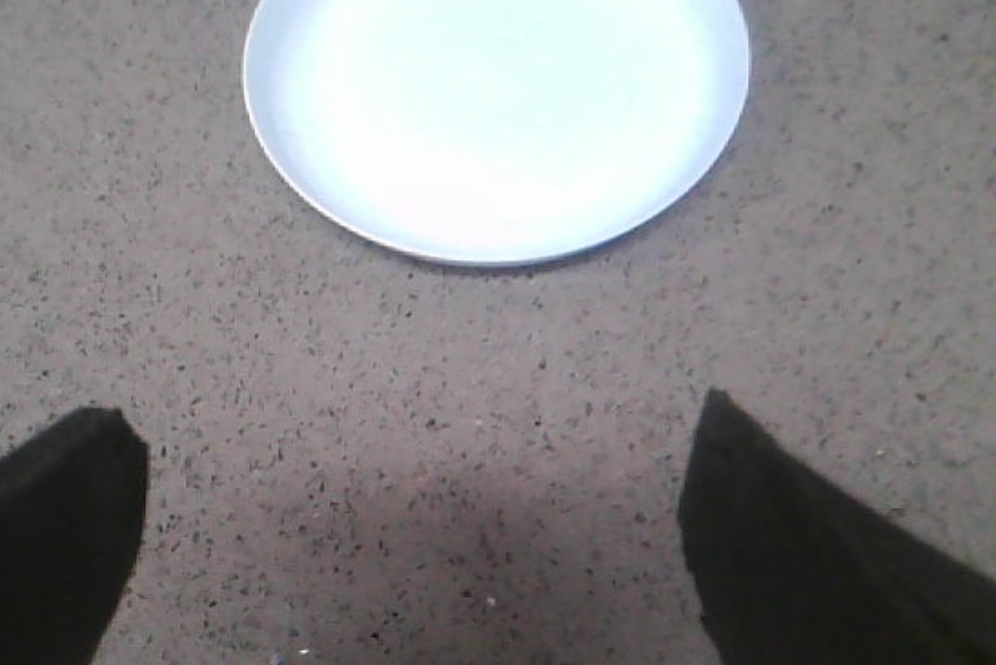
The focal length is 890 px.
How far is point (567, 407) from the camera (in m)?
0.281
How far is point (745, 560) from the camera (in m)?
0.095
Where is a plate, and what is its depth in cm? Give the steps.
Position in the image: (496, 59)
Endpoints: (243, 71), (749, 71)
Apparent size = 749 - 243 = 506 px
True size: about 18.1 cm
Depth = focal length * true size / apparent size = 890 * 18.1 / 506 = 31.8 cm
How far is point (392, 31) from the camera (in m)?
0.359
